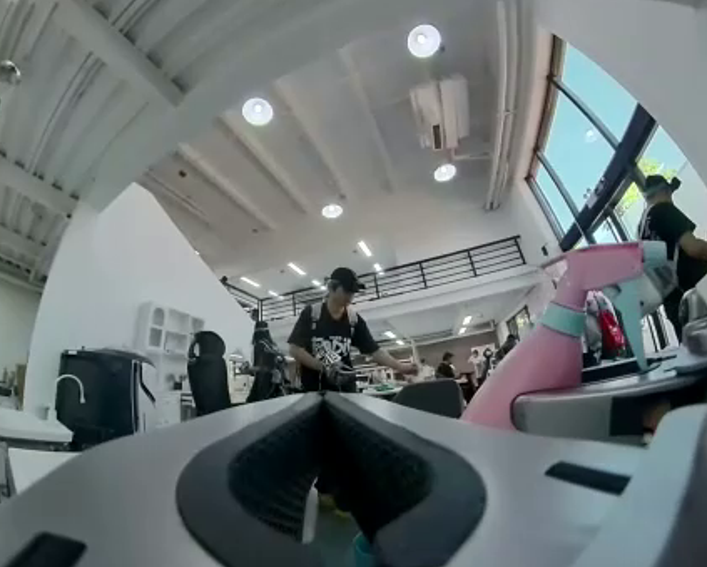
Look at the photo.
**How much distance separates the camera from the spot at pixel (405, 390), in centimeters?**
114.6cm

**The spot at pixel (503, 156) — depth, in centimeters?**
466.4cm

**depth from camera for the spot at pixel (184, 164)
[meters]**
5.259m

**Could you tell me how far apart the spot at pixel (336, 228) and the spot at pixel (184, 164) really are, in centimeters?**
481.1cm

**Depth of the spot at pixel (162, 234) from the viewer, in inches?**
128.2in

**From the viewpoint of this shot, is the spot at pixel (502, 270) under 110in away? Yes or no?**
no

